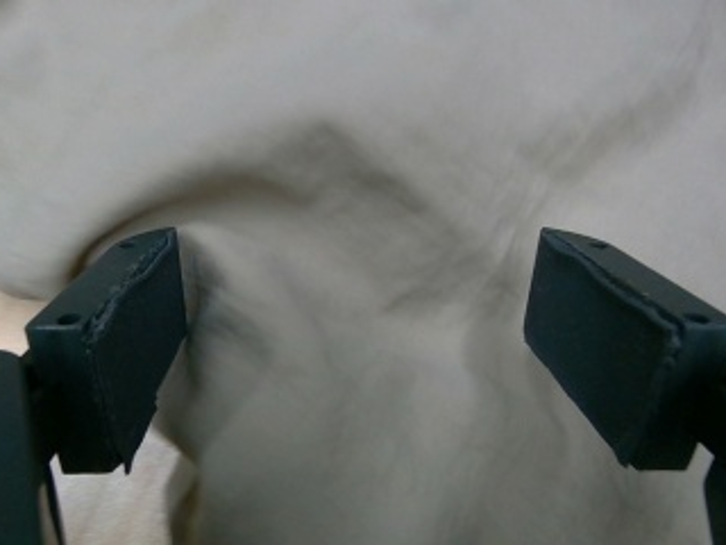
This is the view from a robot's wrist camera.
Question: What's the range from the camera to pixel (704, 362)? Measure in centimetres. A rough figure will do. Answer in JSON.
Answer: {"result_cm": 7}

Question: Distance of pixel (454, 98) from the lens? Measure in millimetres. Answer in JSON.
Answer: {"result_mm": 130}

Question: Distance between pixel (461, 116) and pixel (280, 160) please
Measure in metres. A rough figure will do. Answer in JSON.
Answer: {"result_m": 0.05}

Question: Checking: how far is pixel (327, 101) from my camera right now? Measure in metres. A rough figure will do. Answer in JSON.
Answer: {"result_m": 0.12}

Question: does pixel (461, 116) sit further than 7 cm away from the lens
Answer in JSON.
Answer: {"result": true}

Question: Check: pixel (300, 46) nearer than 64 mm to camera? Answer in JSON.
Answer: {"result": false}

